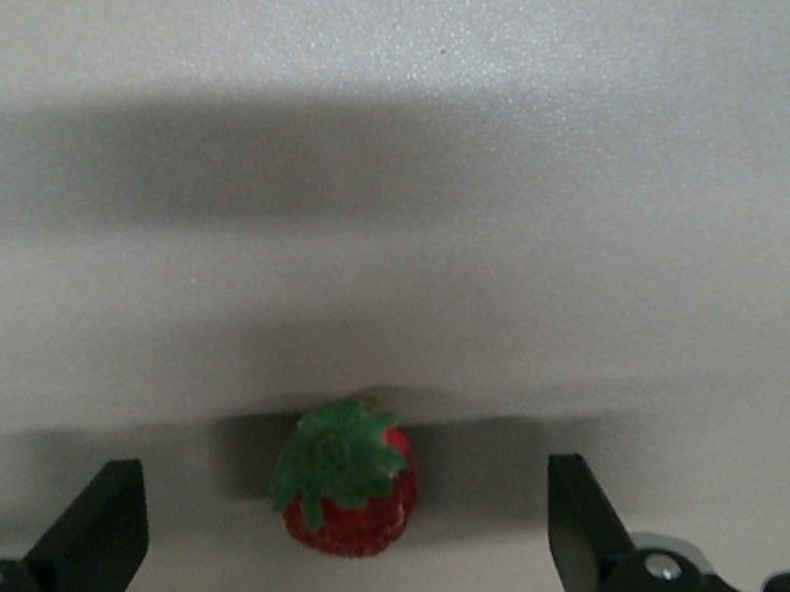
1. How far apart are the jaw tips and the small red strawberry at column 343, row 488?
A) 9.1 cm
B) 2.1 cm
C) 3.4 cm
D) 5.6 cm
B
